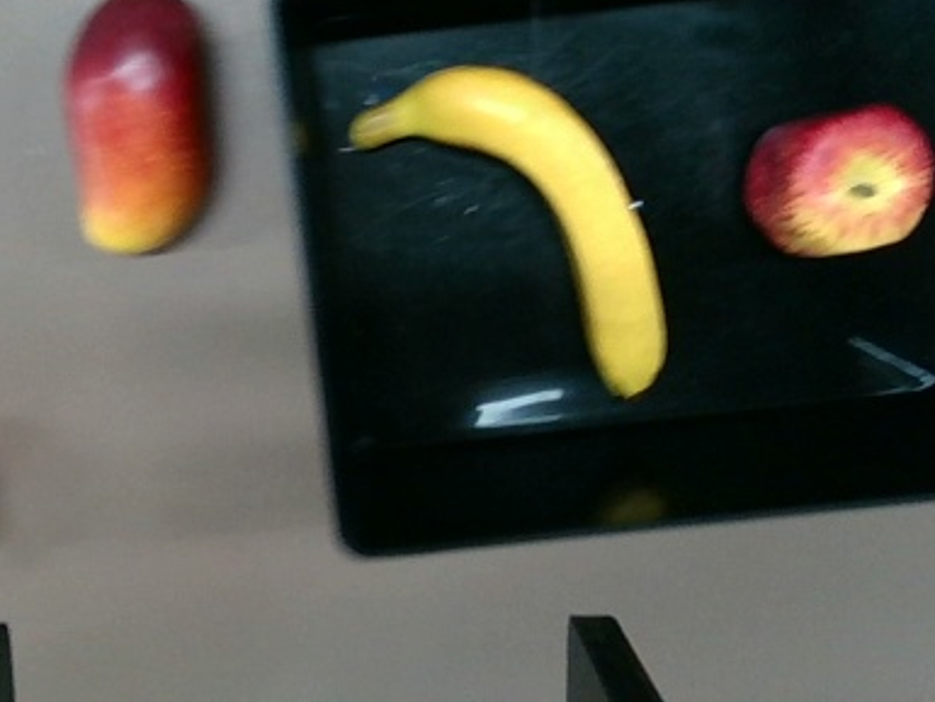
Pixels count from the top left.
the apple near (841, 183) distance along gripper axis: 24.8 cm
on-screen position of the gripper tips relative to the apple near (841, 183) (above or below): Below
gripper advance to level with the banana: 27.1 cm
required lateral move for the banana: Right
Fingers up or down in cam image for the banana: Up
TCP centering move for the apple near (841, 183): Right 21.9 cm, up 8.5 cm
